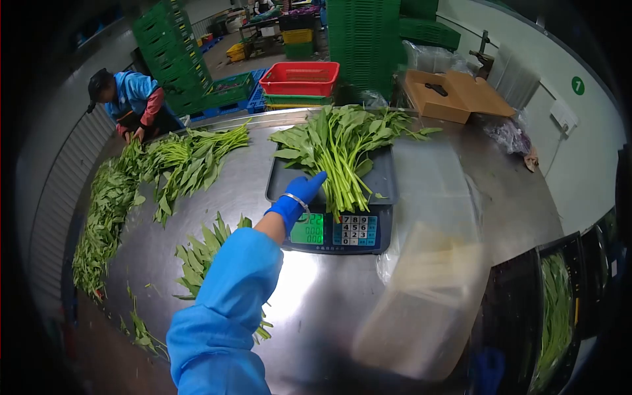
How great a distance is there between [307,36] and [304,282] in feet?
12.845

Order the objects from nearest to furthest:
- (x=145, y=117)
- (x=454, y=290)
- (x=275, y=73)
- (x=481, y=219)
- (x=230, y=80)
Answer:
(x=454, y=290)
(x=481, y=219)
(x=145, y=117)
(x=275, y=73)
(x=230, y=80)

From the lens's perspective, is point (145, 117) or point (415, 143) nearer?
point (415, 143)

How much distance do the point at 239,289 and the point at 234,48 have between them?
5700 mm

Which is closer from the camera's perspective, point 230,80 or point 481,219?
point 481,219

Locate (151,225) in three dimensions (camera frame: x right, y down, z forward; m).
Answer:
(-0.762, 0.132, 0.642)

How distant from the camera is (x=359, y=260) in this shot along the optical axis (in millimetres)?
534

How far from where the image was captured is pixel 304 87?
1388mm

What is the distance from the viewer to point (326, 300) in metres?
0.482

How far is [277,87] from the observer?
142.0 centimetres

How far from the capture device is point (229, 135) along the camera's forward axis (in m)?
0.787

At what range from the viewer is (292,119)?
868 millimetres

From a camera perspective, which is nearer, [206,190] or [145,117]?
[206,190]

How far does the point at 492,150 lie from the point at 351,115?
82.5 cm

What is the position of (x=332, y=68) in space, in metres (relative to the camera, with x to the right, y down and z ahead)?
(0.075, -1.123, 1.528)

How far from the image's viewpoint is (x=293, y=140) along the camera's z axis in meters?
0.570

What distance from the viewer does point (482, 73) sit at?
888 millimetres

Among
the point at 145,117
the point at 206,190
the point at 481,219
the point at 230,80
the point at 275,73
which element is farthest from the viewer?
the point at 230,80

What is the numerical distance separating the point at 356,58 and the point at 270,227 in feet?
6.407

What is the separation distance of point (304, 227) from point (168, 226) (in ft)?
1.938

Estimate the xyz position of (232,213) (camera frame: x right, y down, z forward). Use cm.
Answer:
(-31.4, 6.2, 64.1)

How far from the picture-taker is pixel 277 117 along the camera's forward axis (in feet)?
2.896

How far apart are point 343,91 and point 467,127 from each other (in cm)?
134.1
